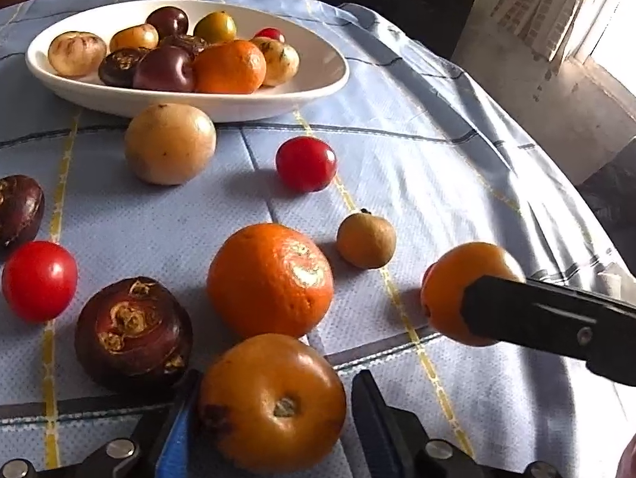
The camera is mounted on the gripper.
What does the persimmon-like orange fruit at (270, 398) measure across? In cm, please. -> About 4.1 cm
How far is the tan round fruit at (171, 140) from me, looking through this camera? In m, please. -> About 0.150 m
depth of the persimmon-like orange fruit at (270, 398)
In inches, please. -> About 3.9 in
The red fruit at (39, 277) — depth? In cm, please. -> About 10.8 cm
